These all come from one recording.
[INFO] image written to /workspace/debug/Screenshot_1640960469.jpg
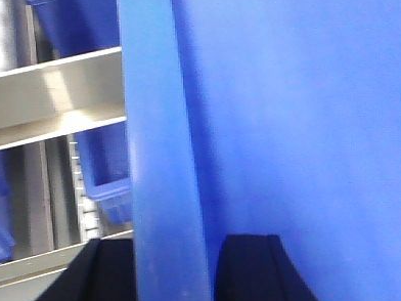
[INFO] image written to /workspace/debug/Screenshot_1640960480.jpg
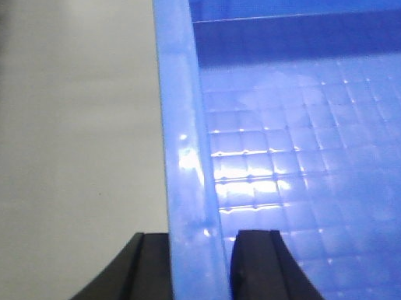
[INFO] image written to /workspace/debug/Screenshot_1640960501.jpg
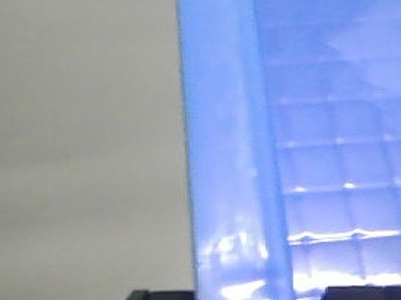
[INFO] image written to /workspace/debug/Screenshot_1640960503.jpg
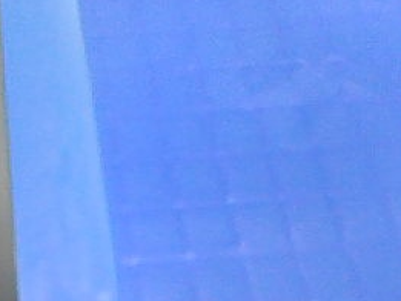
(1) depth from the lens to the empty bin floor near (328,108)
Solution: approx. 31.5 cm
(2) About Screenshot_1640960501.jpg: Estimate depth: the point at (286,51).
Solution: approx. 33.6 cm
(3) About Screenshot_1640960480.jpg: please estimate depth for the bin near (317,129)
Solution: approx. 30.2 cm
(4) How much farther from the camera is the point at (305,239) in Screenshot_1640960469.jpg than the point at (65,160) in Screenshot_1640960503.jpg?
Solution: 16.5 cm
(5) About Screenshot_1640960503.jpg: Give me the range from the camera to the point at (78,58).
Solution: approx. 12.2 cm
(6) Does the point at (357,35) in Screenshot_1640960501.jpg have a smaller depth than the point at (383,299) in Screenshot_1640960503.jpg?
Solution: no
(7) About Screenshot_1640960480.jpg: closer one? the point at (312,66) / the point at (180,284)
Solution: the point at (180,284)
